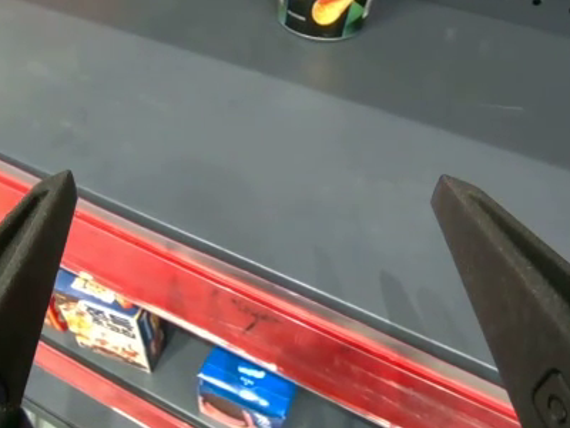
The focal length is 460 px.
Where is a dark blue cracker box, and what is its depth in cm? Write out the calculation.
Position in the image: (247, 394)
Edge pixels: (198, 374), (285, 417)
Size in the image = √((285 − 198)² + (417 − 374)²) = 97 px
Actual size ≈ 8.7 cm
Depth = focal length × actual size / size in the image = 460 × 8.7 / 97 = 41.3 cm
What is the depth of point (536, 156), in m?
0.289
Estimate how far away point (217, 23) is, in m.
0.378
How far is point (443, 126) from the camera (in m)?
0.308
